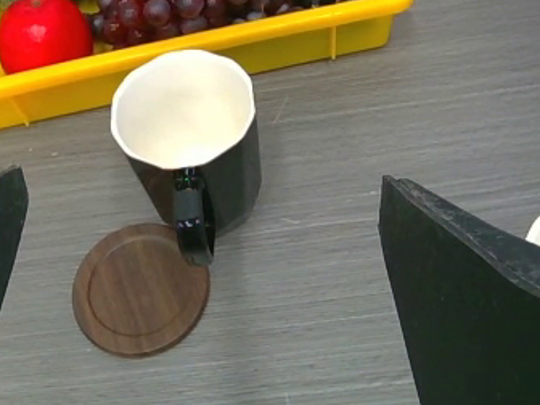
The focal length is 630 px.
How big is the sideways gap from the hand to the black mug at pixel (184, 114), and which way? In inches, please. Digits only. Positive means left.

+0.5

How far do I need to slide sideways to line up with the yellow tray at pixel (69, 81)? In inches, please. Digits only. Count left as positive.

+4.0

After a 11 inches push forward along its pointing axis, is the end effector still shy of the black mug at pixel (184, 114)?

Nope.

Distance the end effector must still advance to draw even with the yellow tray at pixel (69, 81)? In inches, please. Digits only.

9.1

